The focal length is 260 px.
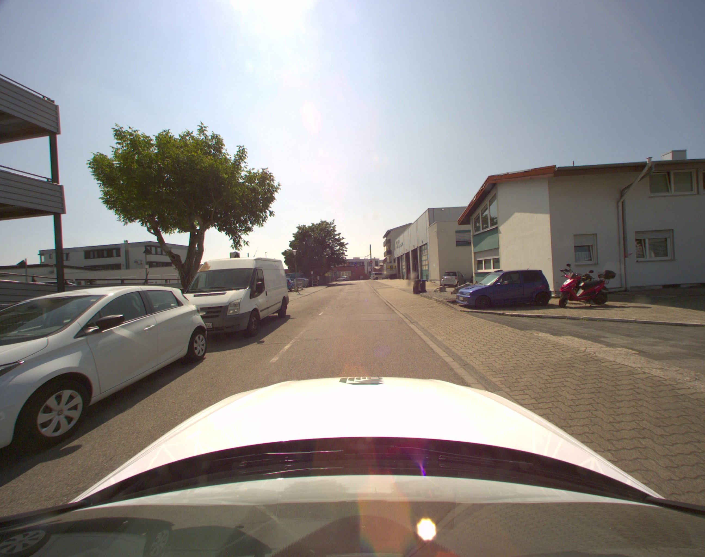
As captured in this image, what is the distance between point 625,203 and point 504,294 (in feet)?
24.9

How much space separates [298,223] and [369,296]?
3591 cm

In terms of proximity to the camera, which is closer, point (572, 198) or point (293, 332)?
point (293, 332)

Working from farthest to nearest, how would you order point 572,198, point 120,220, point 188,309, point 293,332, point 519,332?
point 120,220
point 572,198
point 293,332
point 519,332
point 188,309

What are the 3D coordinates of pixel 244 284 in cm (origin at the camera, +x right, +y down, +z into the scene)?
(-336, 23, 787)

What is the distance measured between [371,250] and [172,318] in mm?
70607

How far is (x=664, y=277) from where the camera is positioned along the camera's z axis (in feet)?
38.3

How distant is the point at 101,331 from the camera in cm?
315

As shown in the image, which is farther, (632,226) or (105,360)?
(632,226)

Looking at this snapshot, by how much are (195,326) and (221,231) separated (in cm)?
1202

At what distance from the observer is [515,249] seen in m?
14.4

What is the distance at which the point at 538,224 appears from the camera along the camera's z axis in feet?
41.0

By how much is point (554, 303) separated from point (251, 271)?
35.6 ft

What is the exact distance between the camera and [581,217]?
11651mm

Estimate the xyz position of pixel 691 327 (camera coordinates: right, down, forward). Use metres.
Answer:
(7.10, 1.07, 5.61)

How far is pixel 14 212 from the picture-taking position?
9919 mm

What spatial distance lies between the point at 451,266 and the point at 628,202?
54.4 feet

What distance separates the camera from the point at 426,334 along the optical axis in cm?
657

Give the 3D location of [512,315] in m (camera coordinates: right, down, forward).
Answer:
(4.93, 1.21, 8.39)

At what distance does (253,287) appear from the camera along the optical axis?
297 inches

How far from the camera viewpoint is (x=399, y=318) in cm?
905

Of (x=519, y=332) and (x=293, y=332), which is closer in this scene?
(x=519, y=332)

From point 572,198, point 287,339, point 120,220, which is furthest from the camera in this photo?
point 120,220
